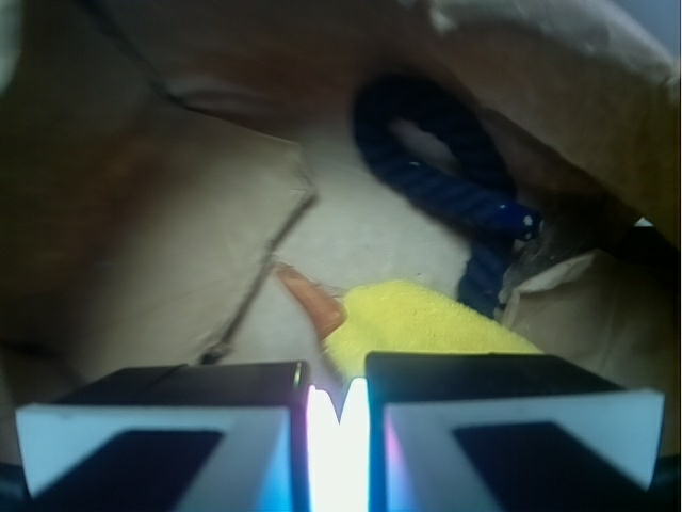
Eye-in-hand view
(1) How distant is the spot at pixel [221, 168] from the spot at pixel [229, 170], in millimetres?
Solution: 5mm
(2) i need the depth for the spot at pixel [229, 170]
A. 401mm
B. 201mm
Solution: B
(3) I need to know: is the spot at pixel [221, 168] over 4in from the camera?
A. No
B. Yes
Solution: B
